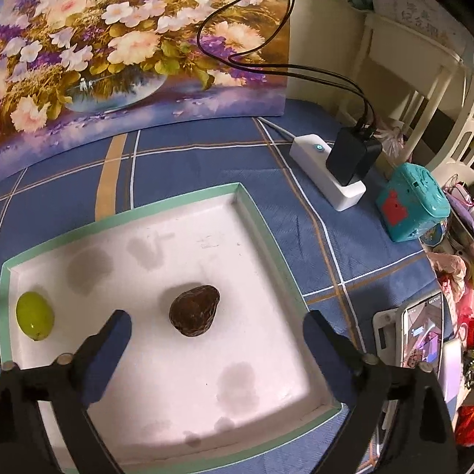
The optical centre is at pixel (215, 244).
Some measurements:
<question>How is the dark avocado positioned relative to the camera? Give its x, y, z in meters, where the axes are x right, y down, z forward.</question>
<answer>-0.015, 0.043, 0.154</answer>
<question>Roughly where is the black charger relative to the camera, in meters? Use x right, y down, z forward for the axes and give x, y, z.</question>
<answer>0.140, -0.094, 0.202</answer>
